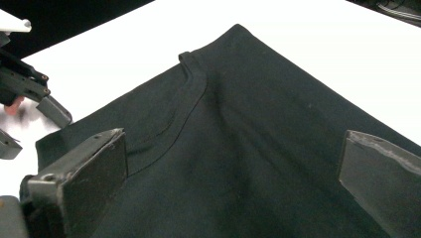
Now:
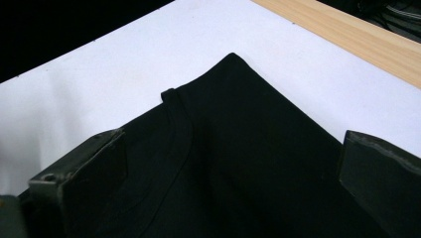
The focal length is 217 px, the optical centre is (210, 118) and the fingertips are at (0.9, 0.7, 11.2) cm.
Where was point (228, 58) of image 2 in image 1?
[234, 28]
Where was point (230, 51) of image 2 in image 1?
[236, 22]
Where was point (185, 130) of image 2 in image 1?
[200, 81]
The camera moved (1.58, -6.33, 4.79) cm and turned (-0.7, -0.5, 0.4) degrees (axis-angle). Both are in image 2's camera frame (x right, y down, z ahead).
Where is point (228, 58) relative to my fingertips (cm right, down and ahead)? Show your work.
Same point in image 1: (234, 28)
Lens distortion: small
With the camera's turn undone = (234, 28) rotated by (0.7, 0.5, -0.4) degrees = (235, 25)
Parallax in y = 25 - 58 = -33 px
Pixels from centre = 25 - 118 = -93 px
Depth = (focal length * move down - pixels from centre * move ahead) / parallax = (217 * (-6.33) - (-93) * 4.79) / (-33) = (-1373.61 - (-445.47)) / (-33) = -928.14 / (-33) = 28.1 cm
Right of the camera ~ 2.4 cm
Down from the camera ~ -7.9 cm
Offset = (right, down, depth) - fingertips = (2.4, -7.9, 28.1) - (0.9, 0.7, 11.2) = (1.5, -8.6, 16.9) cm
Between the fingers? no
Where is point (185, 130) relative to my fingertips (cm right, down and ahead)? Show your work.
Same point in image 1: (200, 81)
Lens distortion: small
With the camera's turn undone = (200, 81) rotated by (0.7, 0.5, -0.4) degrees = (202, 78)
Parallax in y = 78 - 130 = -52 px
Pixels from centre = 78 - 118 = -40 px
Depth = (focal length * move down - pixels from centre * move ahead) / parallax = (217 * (-6.33) - (-40) * 4.79) / (-52) = (-1373.61 - (-191.6)) / (-52) = -1182.01 / (-52) = 22.7 cm
Right of the camera = (x - centre x) * depth / focal length = (185 - 210) * 22.7 / 217 = -2.6 cm
Down from the camera = (y - centre y) * depth / focal length = (130 - 118) * 22.7 / 217 = 1.3 cm
Offset = (right, down, depth) - fingertips = (-2.6, 1.3, 22.7) - (0.9, 0.7, 11.2) = (-3.5, 0.6, 11.5) cm
Between the fingers? no
